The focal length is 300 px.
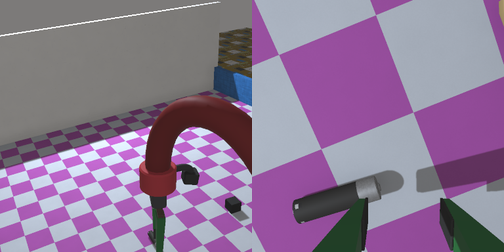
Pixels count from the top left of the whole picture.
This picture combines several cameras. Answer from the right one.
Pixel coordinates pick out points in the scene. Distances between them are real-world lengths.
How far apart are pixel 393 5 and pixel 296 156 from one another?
0.340 ft

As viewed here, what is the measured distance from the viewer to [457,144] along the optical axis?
0.181 m

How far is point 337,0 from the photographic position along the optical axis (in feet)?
0.549

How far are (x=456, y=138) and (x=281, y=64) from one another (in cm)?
11.1

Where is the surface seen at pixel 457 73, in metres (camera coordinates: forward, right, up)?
(0.174, 0.046, 0.031)

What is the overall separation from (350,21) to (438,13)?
0.049 meters

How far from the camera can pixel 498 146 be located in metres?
0.181

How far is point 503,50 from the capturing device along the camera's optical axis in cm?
17.2

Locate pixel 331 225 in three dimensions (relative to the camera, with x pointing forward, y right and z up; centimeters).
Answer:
(18.9, -2.9, -6.2)

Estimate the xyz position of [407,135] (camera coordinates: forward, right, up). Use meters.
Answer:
(0.180, 0.018, -0.006)

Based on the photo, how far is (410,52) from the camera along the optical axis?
0.172m

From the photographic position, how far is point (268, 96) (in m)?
0.176

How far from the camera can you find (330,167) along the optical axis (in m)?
0.183

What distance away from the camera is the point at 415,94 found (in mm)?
176

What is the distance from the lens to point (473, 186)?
186mm

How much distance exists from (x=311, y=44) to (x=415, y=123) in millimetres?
75

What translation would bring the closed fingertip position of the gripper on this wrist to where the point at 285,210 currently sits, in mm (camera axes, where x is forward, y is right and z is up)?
(31, -70, -8)

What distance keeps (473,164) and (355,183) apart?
2.85 inches

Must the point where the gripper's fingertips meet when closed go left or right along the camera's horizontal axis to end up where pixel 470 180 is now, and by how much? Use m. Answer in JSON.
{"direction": "right", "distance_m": 0.044}

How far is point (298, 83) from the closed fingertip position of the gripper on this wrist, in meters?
0.092

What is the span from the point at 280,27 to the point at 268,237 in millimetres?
127
